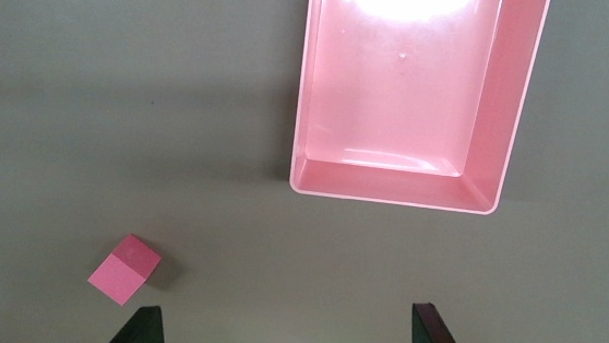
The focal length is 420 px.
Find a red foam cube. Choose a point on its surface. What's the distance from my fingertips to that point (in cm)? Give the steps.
Where the fingertips would meet: at (287, 310), depth: about 16.4 cm
Red foam cube: at (124, 270), depth: about 57.5 cm
Ahead = object depth - fingertip depth = 57.5 - 16.4 = 41.1 cm
Right of the fingertips: about -25.0 cm
Down from the fingertips: about 9.6 cm
Distance = sqrt(ahead^2 + right^2 + down^2) = sqrt(41.1^2 + (-25.0)^2 + 9.6^2) = 49.1 cm
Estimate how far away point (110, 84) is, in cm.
55.7
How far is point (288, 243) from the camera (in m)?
0.616
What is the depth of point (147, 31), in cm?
53.5
